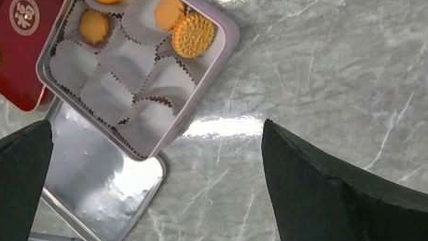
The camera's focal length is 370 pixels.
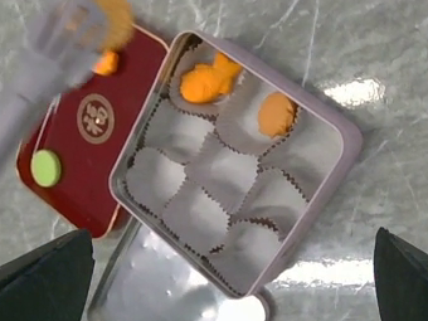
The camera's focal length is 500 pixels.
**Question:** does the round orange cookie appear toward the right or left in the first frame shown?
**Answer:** Left.

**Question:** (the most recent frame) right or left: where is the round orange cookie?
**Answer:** Left.

